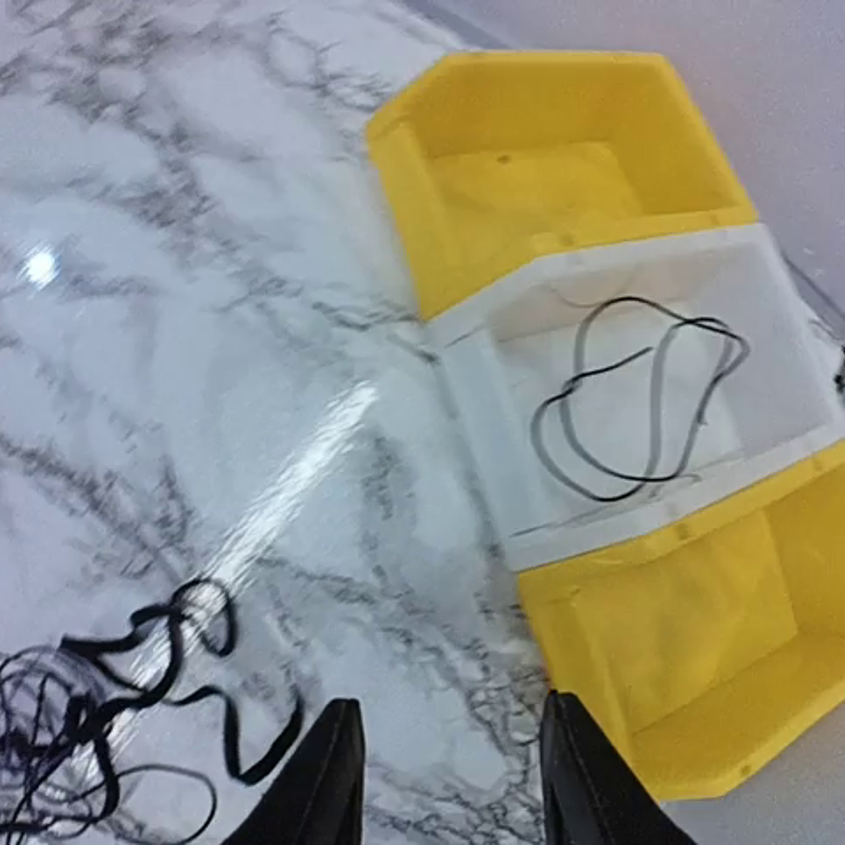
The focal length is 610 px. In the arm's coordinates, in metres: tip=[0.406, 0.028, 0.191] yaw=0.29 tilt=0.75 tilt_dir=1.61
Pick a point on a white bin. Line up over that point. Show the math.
White bin: at (477, 402)
Going straight down, the gripper lands at: (361, 633)
Offset right in the picture ≈ 0.047 m
Offset up in the picture ≈ 0.102 m
Picture right, in the arm's axes = (cos(yaw), sin(yaw)) = (cos(0.29), sin(0.29)) = (0.958, 0.286)
Picture up, in the arm's axes = (-sin(yaw), cos(yaw)) = (-0.286, 0.958)
Move = offset right × picture right + offset up × picture up = 0.047 × (0.958, 0.286) + 0.102 × (-0.286, 0.958) = (0.016, 0.111) m
Goal = tip + move = (0.406, 0.028) + (0.016, 0.111) = (0.422, 0.139) m
Distance to move = √(0.016² + 0.111²) = 0.112 m
Lined up already (within 0.02 m)? 0.112 ≥ 0.02, so no
